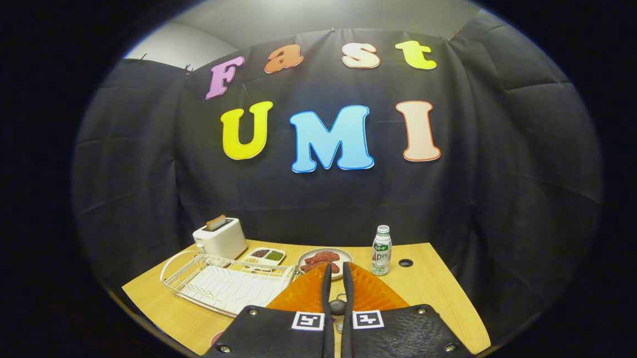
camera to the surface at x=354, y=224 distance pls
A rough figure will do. 74 cm.
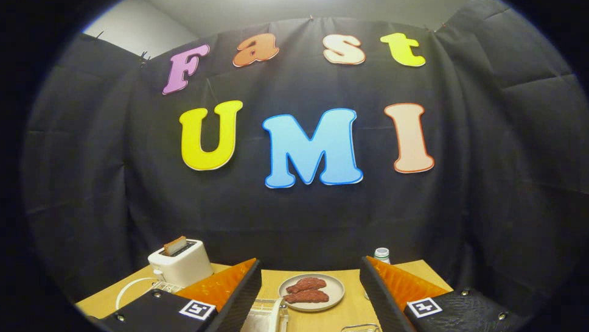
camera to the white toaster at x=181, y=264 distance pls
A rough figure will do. 45 cm.
